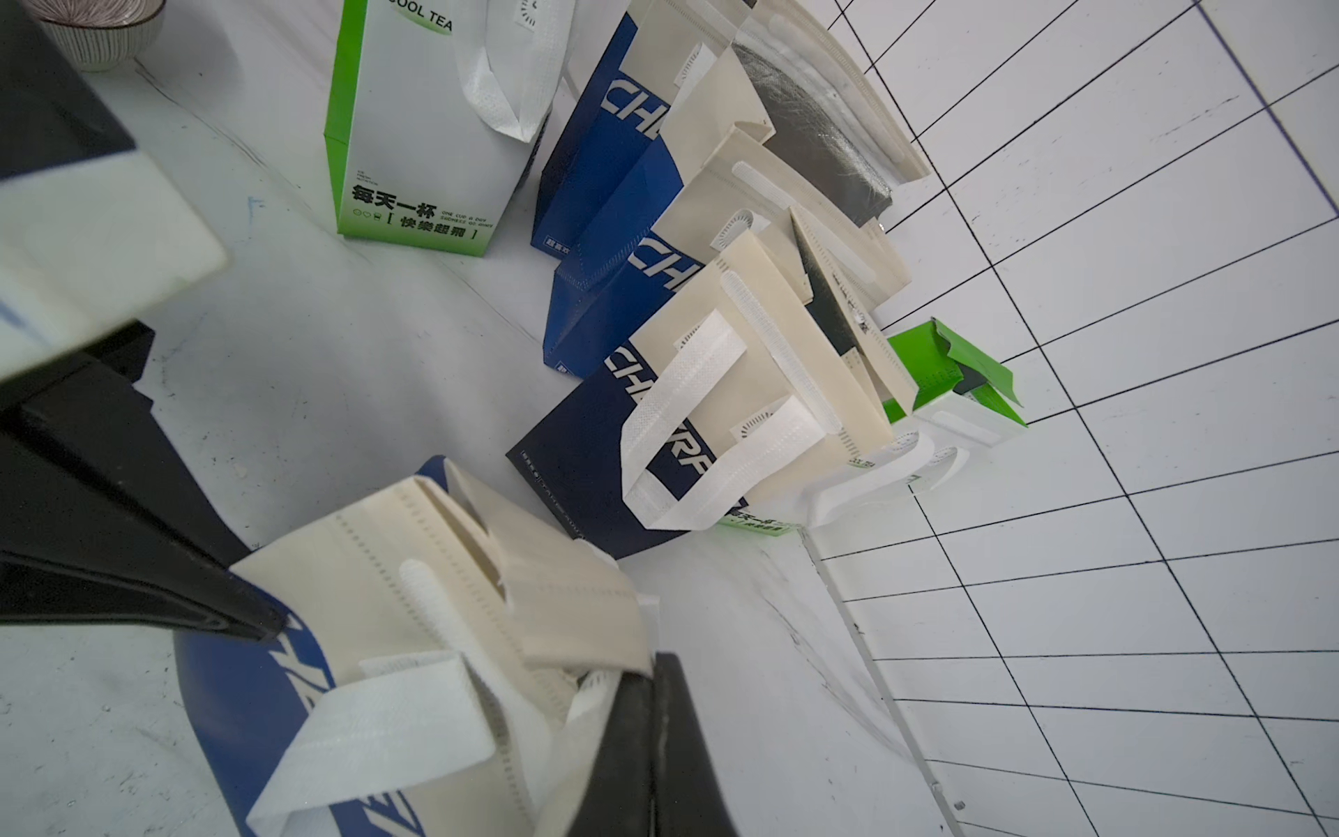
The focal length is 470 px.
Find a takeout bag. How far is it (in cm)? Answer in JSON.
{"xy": [708, 187], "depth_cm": 30.8}
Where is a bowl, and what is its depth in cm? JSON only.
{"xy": [100, 33], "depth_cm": 30.7}
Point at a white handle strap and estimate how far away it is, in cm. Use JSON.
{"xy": [509, 120], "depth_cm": 32.9}
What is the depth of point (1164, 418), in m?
0.373
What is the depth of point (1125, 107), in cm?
34.5
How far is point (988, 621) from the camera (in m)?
0.500
